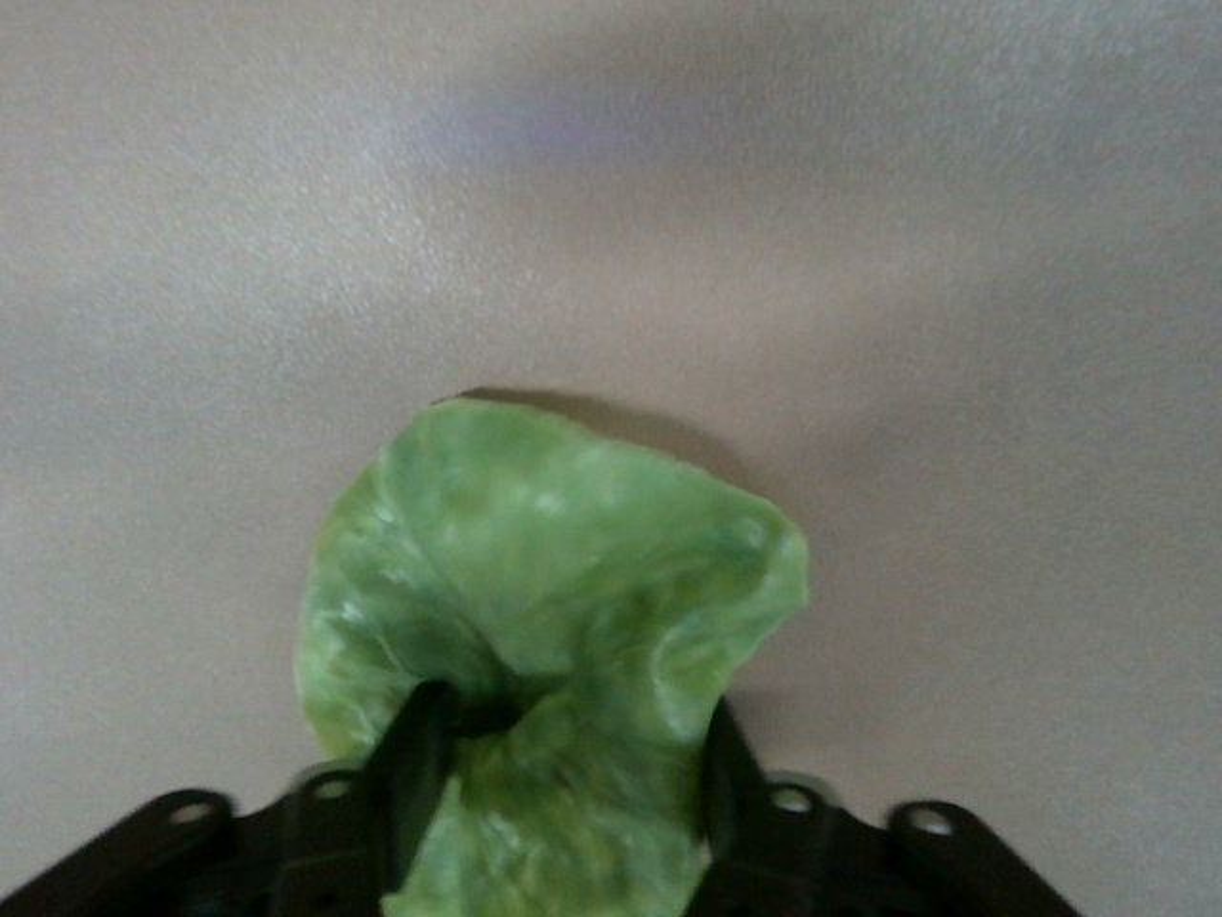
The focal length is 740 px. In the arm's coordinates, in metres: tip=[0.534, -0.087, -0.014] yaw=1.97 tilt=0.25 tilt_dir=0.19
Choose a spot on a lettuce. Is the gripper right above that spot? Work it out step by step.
Lettuce: pixel (556, 593)
Spot straight below the gripper: (570, 746)
Error right in the image ≈ 0.002 m
Error up in the image ≈ 0.051 m
Image right, in the arm's axes = (cos(yaw), sin(yaw)) = (cos(1.97), sin(1.97)) = (-0.389, 0.921)
Image up, in the arm's axes = (-sin(yaw), cos(yaw)) = (-0.921, -0.389)
Move = error right × image right + error up × image up = 0.002 × (-0.389, 0.921) + 0.051 × (-0.921, -0.389) = (-0.048, -0.018) m
Goal = tip + move = (0.534, -0.087) + (-0.048, -0.018) = (0.486, -0.105) m
Length of the move = √((-0.048)² + (-0.018)²) = 0.051 m
Lined up (within 0.02 m)? 0.051 ≥ 0.02, so no
